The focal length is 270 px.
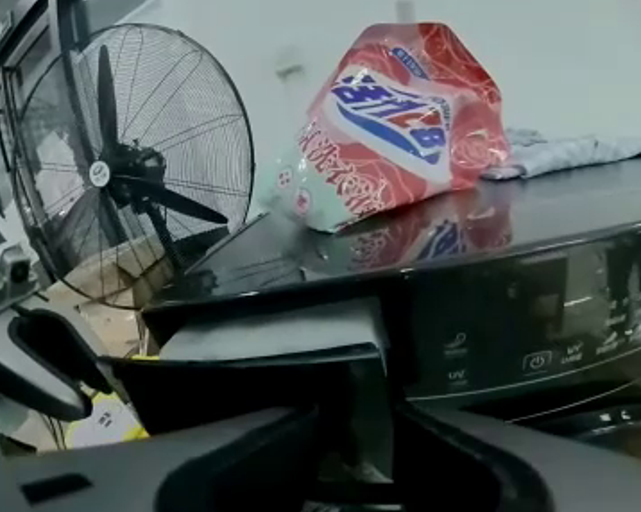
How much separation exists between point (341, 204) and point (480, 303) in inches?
5.45

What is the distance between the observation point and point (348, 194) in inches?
8.87

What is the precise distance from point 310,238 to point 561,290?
0.189 metres

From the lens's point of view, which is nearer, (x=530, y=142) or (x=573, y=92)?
(x=530, y=142)

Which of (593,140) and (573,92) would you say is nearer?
(593,140)

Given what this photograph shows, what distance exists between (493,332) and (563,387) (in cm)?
8.3

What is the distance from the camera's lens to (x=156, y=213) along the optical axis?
0.772 m

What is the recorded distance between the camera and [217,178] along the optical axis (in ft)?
2.252

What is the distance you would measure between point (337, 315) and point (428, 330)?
0.052m

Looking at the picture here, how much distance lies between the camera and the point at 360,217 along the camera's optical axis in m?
0.236

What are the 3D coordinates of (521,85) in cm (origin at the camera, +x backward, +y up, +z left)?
(-64.5, 56.2, -61.4)

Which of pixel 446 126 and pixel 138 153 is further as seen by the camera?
pixel 138 153

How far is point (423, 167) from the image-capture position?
0.225m

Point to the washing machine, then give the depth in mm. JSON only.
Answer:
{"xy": [541, 290], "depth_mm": 115}

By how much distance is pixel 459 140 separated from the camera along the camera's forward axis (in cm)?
24.9

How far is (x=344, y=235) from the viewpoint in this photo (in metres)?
0.222

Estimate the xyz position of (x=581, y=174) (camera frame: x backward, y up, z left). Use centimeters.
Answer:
(-19.4, 8.9, -25.6)

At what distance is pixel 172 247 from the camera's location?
822 millimetres
